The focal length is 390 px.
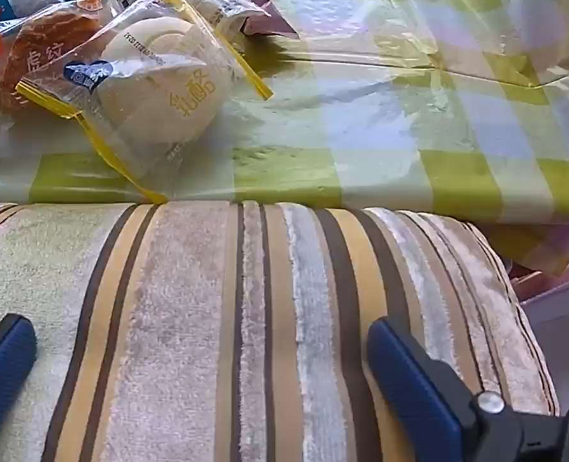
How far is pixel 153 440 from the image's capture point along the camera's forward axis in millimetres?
83

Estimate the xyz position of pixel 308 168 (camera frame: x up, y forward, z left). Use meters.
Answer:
(0.034, 0.211, -0.013)

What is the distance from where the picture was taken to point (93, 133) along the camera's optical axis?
6.46 inches

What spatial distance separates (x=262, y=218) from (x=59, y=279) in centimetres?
7.9

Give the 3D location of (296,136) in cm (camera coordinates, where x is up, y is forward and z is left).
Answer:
(5.3, 22.0, -0.8)

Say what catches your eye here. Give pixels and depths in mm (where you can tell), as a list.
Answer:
- tabletop (387, 115): 239 mm
- yellow-edged clear bag (157, 84)

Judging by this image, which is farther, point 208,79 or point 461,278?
point 208,79

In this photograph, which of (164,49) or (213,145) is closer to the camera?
(164,49)

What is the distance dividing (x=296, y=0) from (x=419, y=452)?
311 millimetres

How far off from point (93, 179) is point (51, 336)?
115 millimetres

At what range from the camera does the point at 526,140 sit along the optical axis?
0.26 m

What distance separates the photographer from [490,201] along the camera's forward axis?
22.4 centimetres

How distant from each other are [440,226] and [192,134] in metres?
0.13

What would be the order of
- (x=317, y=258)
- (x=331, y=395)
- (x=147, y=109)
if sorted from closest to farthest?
1. (x=331, y=395)
2. (x=317, y=258)
3. (x=147, y=109)

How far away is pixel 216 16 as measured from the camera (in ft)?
0.70

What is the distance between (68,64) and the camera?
0.15 meters

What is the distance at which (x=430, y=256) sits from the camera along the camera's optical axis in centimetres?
15.3

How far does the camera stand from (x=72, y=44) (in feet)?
0.58
